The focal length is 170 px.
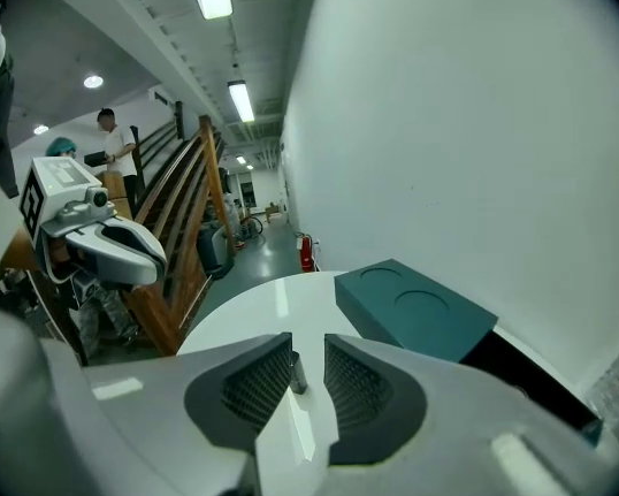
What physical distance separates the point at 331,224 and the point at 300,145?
41.78 inches

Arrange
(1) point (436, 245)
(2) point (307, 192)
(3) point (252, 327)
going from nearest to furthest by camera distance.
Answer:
(3) point (252, 327)
(1) point (436, 245)
(2) point (307, 192)

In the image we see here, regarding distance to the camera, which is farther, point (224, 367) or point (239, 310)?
point (239, 310)

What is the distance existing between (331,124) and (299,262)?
6.017 ft

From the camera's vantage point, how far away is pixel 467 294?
0.282 meters

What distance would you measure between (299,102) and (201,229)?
182.5 cm

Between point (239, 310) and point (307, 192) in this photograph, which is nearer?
point (239, 310)

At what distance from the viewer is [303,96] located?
3.989 ft

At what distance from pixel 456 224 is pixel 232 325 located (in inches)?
20.26

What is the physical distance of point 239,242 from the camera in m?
3.400

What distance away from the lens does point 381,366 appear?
0.211 feet

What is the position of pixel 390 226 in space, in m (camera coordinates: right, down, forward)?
(0.263, -0.072, 0.533)

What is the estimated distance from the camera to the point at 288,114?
2.102 metres

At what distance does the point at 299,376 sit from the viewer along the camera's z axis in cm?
18.4

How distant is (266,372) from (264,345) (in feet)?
0.044

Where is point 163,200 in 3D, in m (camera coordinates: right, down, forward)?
(-1.245, -0.411, 1.212)

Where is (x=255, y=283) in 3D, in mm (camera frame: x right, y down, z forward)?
(-641, 426, 2008)

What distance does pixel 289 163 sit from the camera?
2.654m

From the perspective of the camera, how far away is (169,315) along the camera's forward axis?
947mm

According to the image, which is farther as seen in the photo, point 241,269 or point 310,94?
point 241,269

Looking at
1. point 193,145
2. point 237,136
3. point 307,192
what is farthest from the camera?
point 237,136

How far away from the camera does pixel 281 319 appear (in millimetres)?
343

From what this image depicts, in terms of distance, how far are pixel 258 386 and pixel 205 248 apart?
7.717 ft
